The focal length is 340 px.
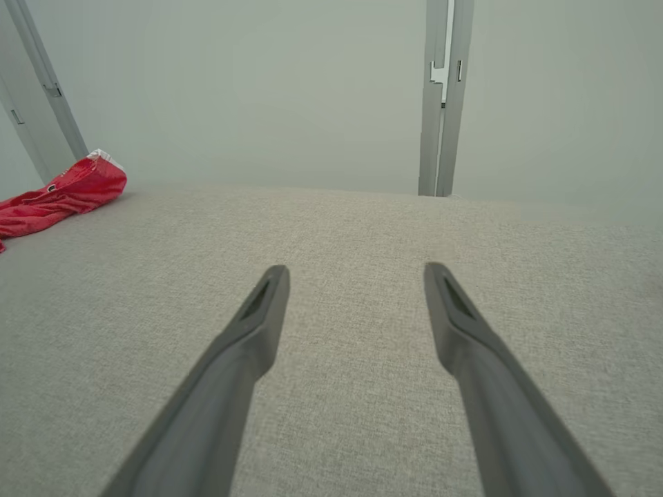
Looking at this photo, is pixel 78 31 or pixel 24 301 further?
pixel 78 31

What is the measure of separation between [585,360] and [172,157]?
99.4 cm

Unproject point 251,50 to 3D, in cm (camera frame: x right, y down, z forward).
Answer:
(-16.7, -41.7, 71.0)

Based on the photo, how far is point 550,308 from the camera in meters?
0.252

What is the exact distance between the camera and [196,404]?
0.063 m

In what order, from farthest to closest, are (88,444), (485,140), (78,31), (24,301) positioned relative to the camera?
(78,31) > (485,140) > (24,301) > (88,444)

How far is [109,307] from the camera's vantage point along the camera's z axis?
29.8 centimetres

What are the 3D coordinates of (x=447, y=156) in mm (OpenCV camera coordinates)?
(241, -193, 701)

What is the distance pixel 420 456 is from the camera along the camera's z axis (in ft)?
0.586

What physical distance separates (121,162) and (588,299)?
1.156m

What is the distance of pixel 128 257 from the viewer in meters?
0.362

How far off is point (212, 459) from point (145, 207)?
0.490 meters

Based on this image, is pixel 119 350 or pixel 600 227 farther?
pixel 600 227

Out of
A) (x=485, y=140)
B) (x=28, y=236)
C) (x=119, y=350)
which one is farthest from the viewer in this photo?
(x=485, y=140)

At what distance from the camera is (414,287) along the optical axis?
28.2cm

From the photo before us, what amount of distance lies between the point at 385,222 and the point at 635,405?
256 millimetres

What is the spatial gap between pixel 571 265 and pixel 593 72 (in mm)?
460

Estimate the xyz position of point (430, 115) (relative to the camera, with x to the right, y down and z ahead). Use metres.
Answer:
(0.196, -0.264, 0.666)

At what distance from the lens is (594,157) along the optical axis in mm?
605

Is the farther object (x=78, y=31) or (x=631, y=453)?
(x=78, y=31)

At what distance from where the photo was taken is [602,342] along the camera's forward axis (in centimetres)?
22.3

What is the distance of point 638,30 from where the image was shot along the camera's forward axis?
1.620ft

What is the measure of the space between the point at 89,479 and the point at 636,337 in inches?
13.98
